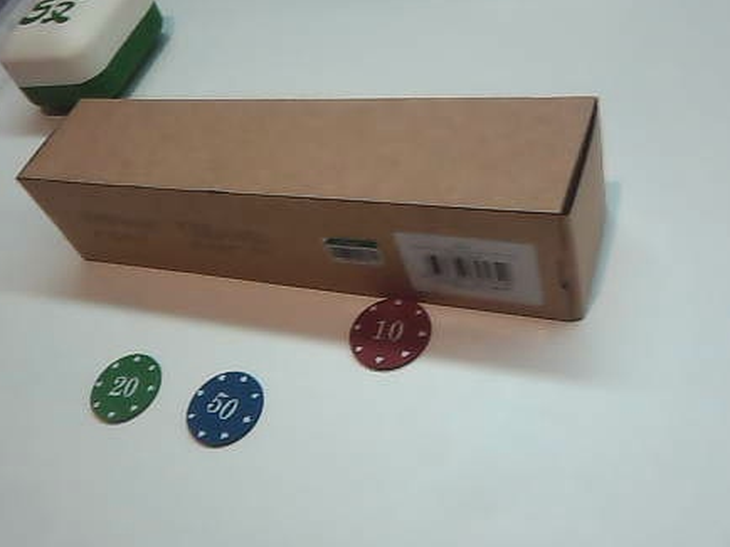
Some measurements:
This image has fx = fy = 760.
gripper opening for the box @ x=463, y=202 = 0.090 m.
